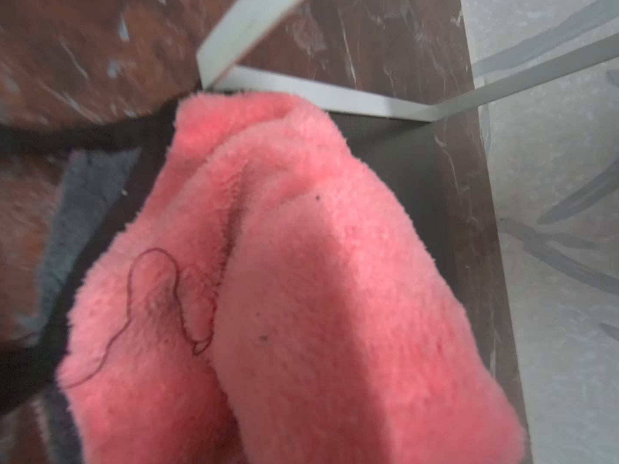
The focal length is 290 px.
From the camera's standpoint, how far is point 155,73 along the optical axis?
104mm

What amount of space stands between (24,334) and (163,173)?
5.5 centimetres

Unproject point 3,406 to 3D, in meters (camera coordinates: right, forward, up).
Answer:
(-0.078, 0.074, -0.041)

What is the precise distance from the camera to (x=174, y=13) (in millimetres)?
111

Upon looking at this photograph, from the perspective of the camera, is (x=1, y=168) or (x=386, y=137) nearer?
(x=1, y=168)

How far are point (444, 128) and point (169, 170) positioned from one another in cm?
28.0

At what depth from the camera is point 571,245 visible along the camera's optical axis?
0.375 metres

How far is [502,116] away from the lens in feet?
1.309

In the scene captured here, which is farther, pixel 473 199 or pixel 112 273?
pixel 473 199

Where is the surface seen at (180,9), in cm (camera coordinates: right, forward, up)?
(-5.1, 11.2, 8.1)

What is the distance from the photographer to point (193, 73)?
0.374ft

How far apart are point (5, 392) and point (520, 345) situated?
54.1cm

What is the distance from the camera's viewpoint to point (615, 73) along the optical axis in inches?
12.84

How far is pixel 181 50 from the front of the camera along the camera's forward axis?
0.111 metres

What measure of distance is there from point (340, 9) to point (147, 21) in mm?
131

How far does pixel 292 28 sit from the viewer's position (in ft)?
0.505

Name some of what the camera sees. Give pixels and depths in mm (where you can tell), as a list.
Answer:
- loose thread (177, 280)
- cloth (283, 280)
- black bottom panel (399, 154): 224 mm

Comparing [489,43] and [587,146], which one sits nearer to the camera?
[587,146]
